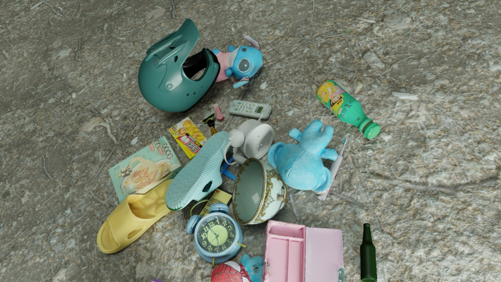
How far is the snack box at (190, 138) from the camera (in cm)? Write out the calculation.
Opposite edges: (178, 122), (198, 151)
True size across the view ≈ 10.6 cm
Size in the image = √((198 − 178)² + (151 − 122)²) = 35 px
Focal length ≈ 360 px
Depth = focal length × true size ÷ size in the image = 360 × 10.6 ÷ 35 = 109.0 cm
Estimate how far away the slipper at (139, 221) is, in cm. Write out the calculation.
Opposite edges: (97, 242), (172, 179)
True size across the view ≈ 25.8 cm
Size in the image = √((172 − 97)² + (242 − 179)²) = 98 px
Depth = focal length × true size ÷ size in the image = 360 × 25.8 ÷ 98 = 94.8 cm
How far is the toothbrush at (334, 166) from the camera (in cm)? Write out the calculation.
Opposite edges: (346, 138), (320, 200)
True size across the view ≈ 16.8 cm
Size in the image = √((346 − 320)² + (200 − 138)²) = 67 px
Depth = focal length × true size ÷ size in the image = 360 × 16.8 ÷ 67 = 90.3 cm
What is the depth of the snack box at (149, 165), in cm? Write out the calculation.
Opposite edges: (114, 187), (175, 153)
True size across the view ≈ 20.4 cm
Size in the image = √((175 − 114)² + (187 − 153)²) = 70 px
Depth = focal length × true size ÷ size in the image = 360 × 20.4 ÷ 70 = 104.9 cm
